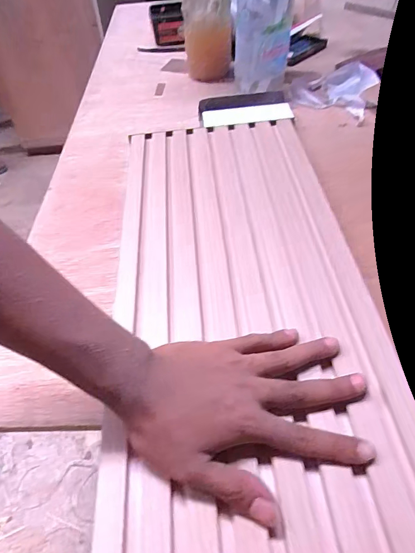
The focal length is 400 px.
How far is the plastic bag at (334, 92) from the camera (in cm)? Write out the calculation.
Edges: (289, 85), (378, 85)
Real span: about 15.3 cm
Span in pixels = 378 - 289 = 89 px
Distance from the camera = focal length * real span / span in pixels = 400 * 15.3 / 89 = 68.8 cm
